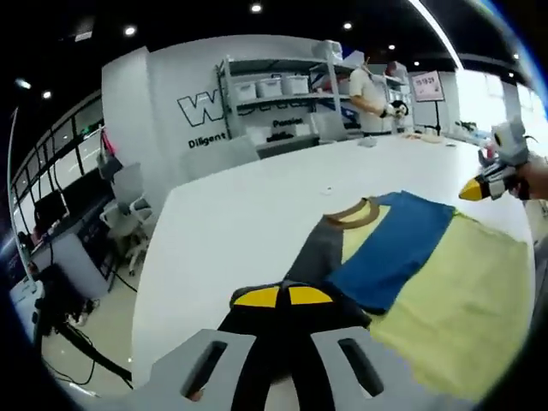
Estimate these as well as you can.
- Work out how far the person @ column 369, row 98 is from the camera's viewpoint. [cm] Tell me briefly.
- About 127.4 cm from the camera.
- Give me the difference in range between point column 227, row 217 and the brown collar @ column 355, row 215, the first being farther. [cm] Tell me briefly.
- About 9.8 cm.
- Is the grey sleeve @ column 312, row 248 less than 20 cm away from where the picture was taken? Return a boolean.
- False
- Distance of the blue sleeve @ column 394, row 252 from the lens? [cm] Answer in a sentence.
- It's 21.4 cm away.
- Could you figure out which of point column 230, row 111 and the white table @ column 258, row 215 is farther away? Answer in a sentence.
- The farther one is point column 230, row 111.
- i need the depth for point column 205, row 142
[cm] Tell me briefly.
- Roughly 225.2 cm.
